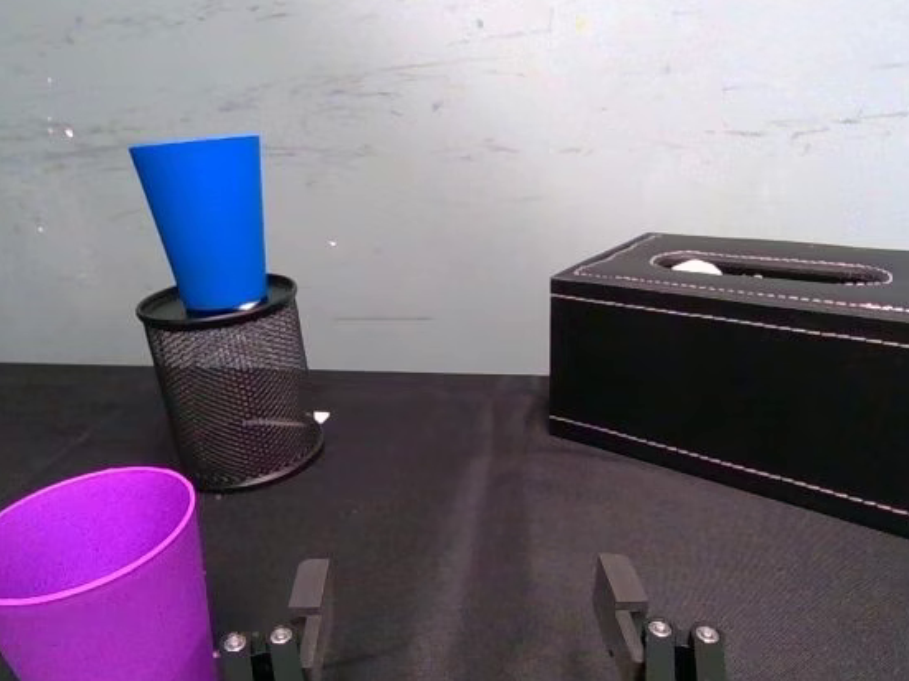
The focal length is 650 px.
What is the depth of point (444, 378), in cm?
47.6
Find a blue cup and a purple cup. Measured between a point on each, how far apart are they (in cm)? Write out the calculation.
Blue cup: pixel (210, 220), depth ≈ 31.2 cm
Purple cup: pixel (96, 609), depth ≈ 15.8 cm
Difference in the image plane ≈ 13.2 cm
Depth difference = 31.2 − 15.8 = 15.4 cm
Distance = √(difference in the image plane² + depth difference²) = √(13.2² + 15.4²) = 20.3 cm
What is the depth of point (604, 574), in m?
0.157
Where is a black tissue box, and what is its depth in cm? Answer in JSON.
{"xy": [749, 376], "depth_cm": 29.8}
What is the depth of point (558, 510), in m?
0.314
